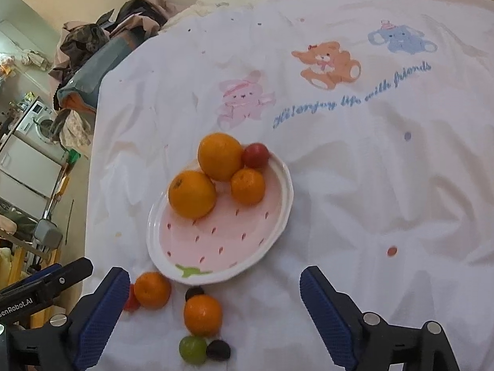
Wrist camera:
<question>With respect to the image's vertical axis, is the green fruit seen at x=192, y=347 displaced down or up from the red fruit seen at x=256, y=154?</question>
<answer>down</answer>
<question>Direction check: does moving the red fruit seen at x=256, y=154 to the white cartoon-print cloth seen at x=397, y=91 mean going left or right in the image?</question>
<answer>right</answer>
<question>Looking at the picture, would you say the white cartoon-print cloth seen at x=397, y=91 is left or right of the green fruit seen at x=192, y=347?</question>
<answer>right</answer>
<question>Which way across the photo must the pink strawberry-print plate seen at x=212, y=248 be dragged so that it reaches the white cartoon-print cloth seen at x=397, y=91? Answer right or left.</question>
<answer>right</answer>
